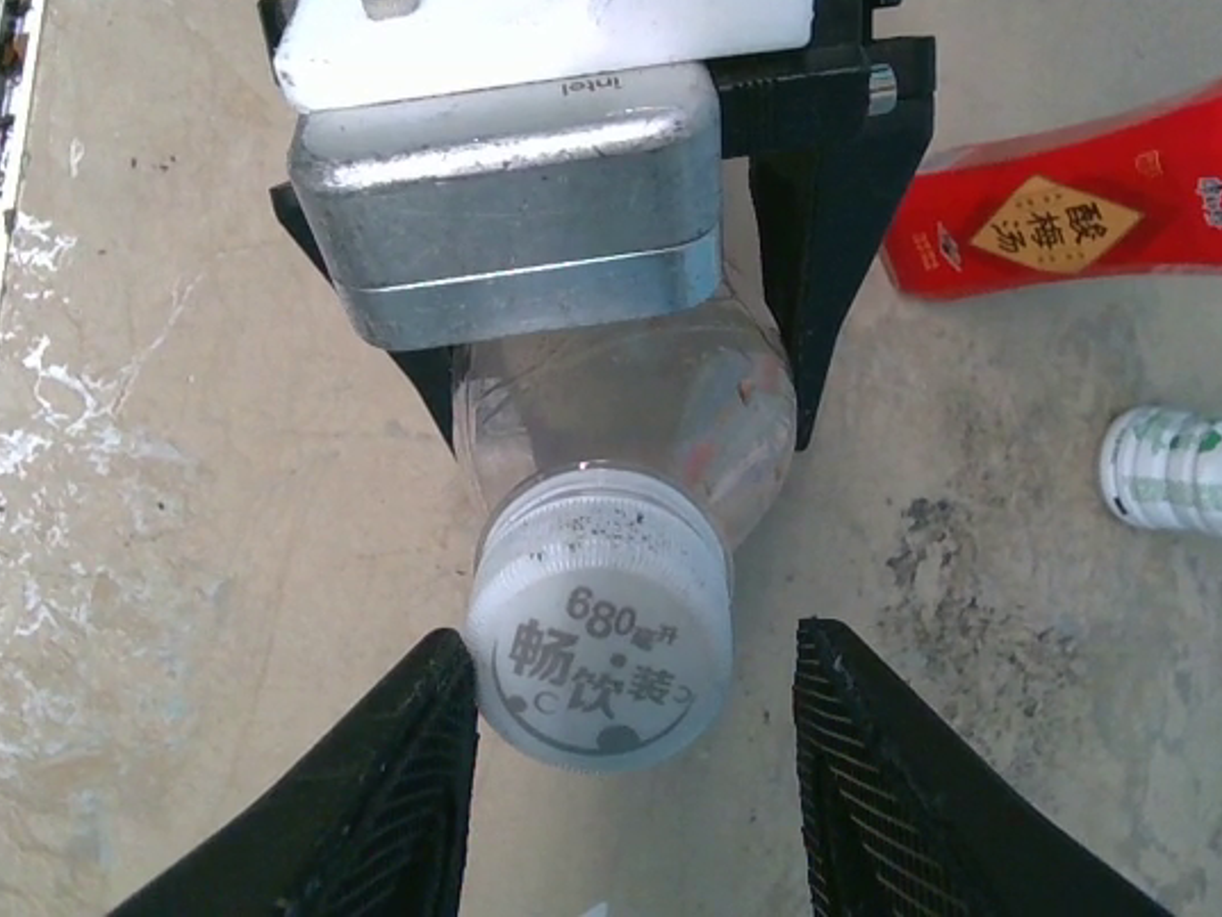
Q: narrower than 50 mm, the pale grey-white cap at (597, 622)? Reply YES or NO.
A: YES
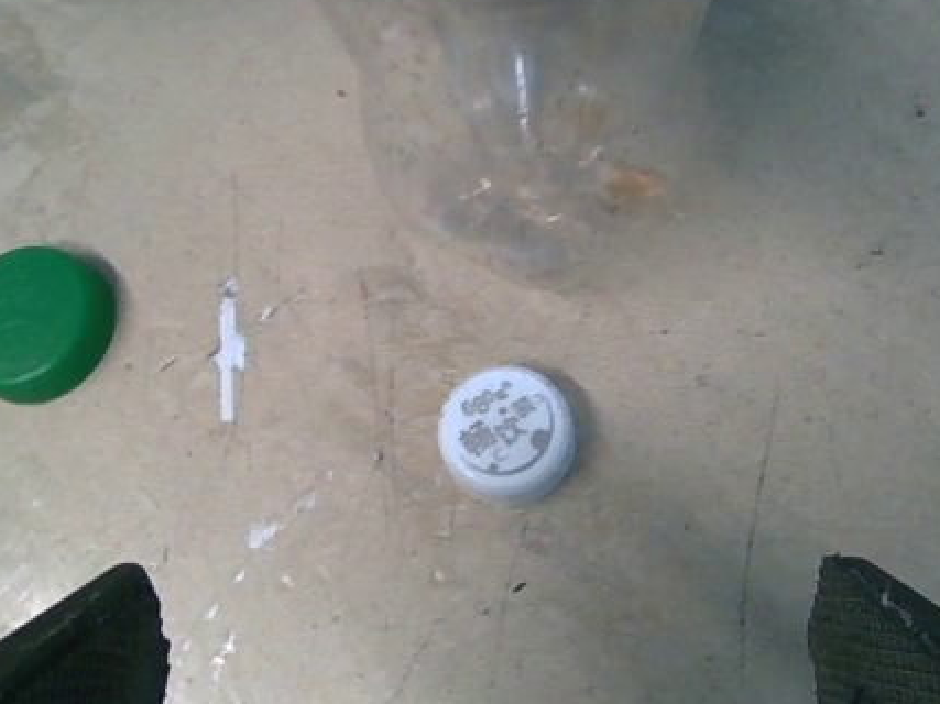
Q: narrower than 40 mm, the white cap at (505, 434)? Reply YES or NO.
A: YES
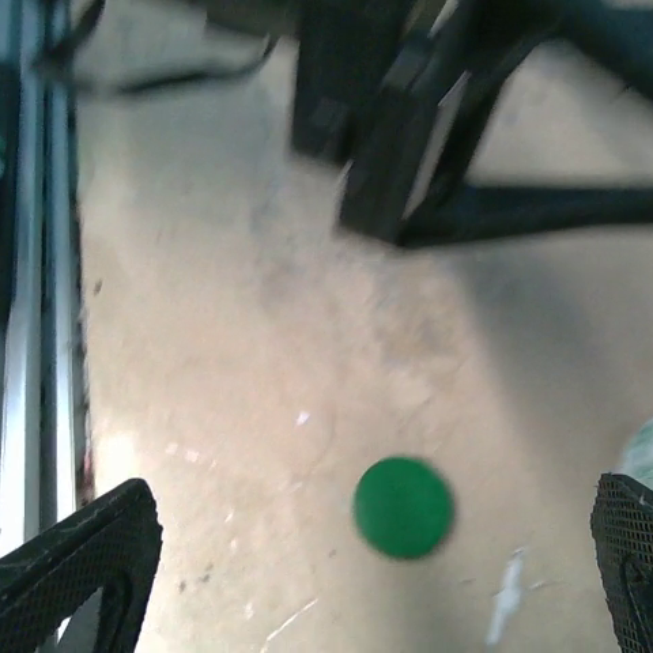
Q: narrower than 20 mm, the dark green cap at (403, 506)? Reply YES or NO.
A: NO
